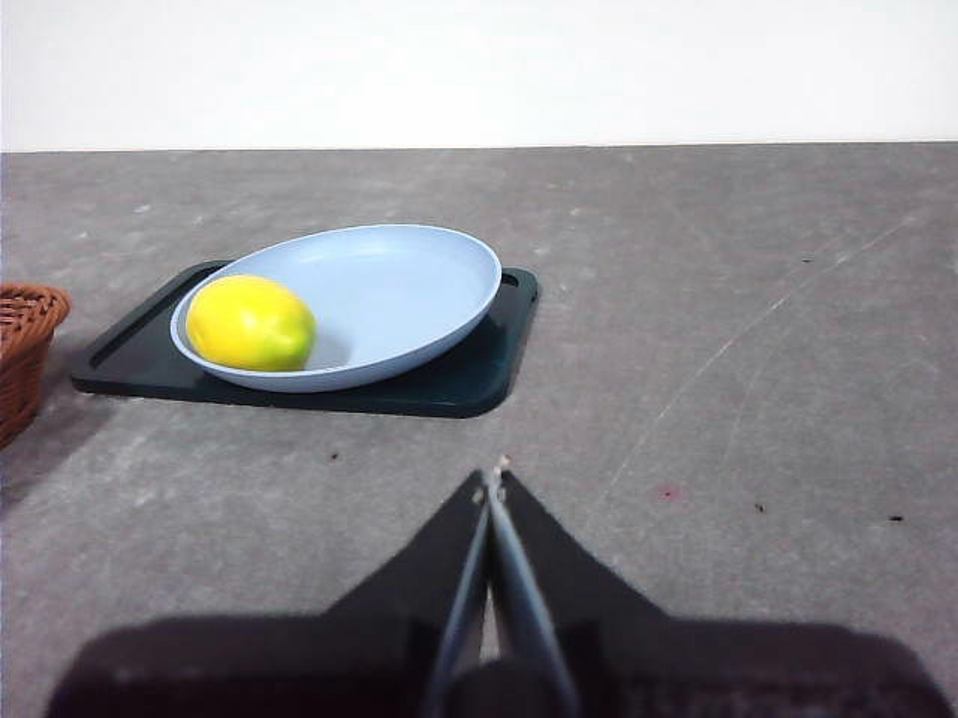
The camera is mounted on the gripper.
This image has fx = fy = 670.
- depth of the wicker basket: 36.8cm
- width across the lemon: 6.5cm
- depth reading for the lemon: 34.7cm
- the light-blue plate range from camera: 44.9cm
